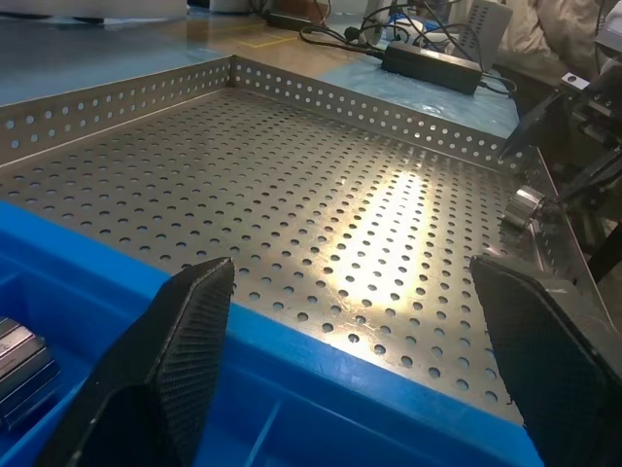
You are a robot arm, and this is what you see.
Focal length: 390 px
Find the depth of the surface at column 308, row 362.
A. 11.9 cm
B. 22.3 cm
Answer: A
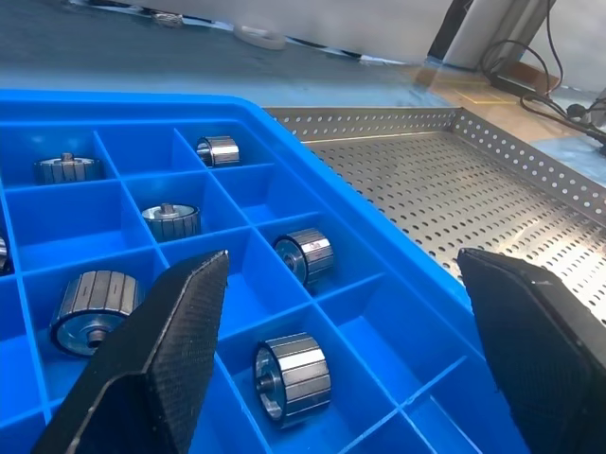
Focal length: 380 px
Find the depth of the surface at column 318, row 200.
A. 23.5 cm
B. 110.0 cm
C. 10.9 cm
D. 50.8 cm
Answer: A
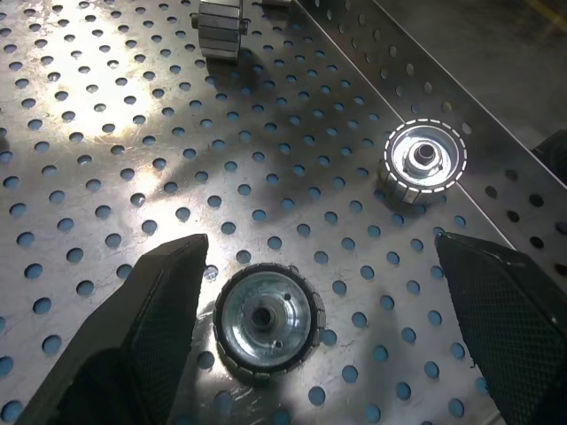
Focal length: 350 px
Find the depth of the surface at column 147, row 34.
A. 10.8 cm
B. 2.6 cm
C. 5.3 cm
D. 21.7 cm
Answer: D
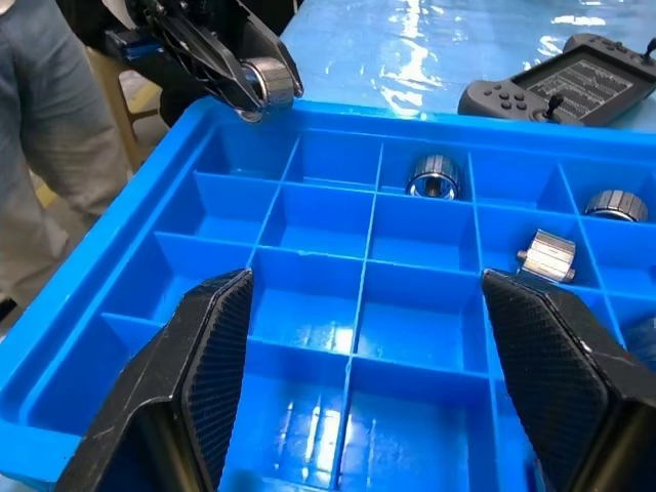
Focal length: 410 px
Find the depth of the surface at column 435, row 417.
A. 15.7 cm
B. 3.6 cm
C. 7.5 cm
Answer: A
